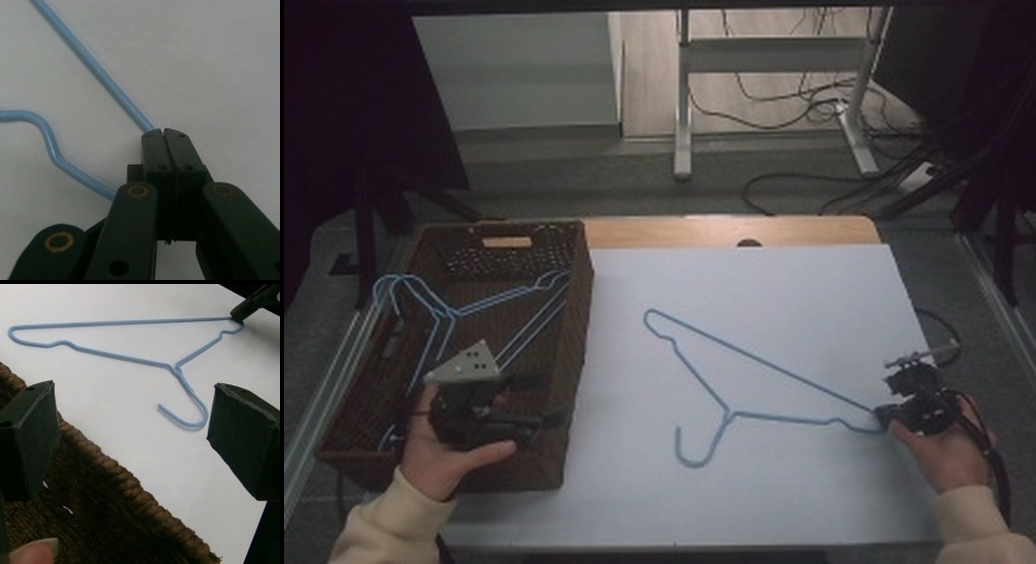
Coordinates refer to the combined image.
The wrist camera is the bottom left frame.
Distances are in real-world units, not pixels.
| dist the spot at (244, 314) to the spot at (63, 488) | 43 centimetres |
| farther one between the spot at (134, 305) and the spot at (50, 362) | the spot at (134, 305) |
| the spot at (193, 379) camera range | 35 centimetres |
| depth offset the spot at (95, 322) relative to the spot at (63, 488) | 19 centimetres |
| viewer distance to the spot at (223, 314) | 48 centimetres |
